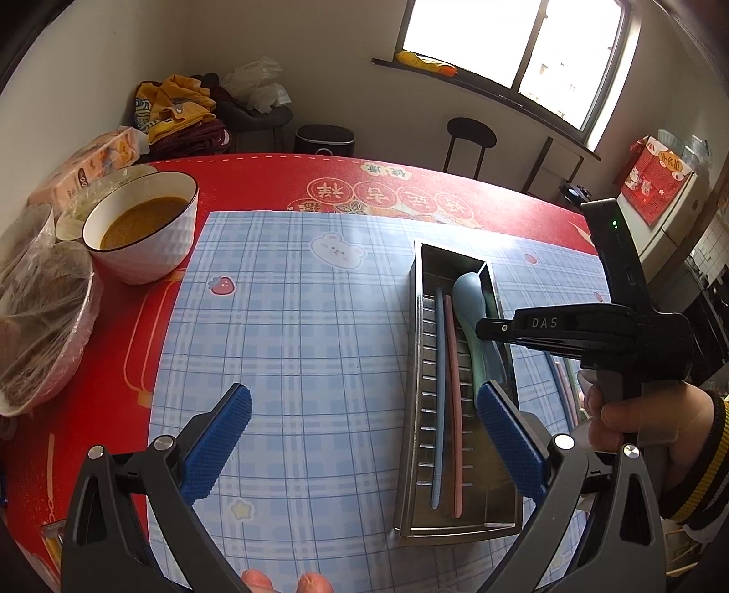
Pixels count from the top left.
Measured in 3D, the distance from the spot at x=305, y=296 to the spot at x=398, y=91 is 1117mm.
Between the spot at x=239, y=211 and the spot at x=549, y=275, the one lying at greater depth is the spot at x=549, y=275.
The spot at x=305, y=296 lies at roughly 274mm from the camera.
Taking the spot at x=314, y=255 as the reference, the spot at x=398, y=91 is farther away by 613mm.
Relative to the camera, the spot at x=272, y=513 sits at a depth of 150mm.
The Euclidean distance from the spot at x=239, y=211 to the spot at x=314, y=255 measures 135mm.
The spot at x=146, y=421 has a depth from the camera of 164mm.
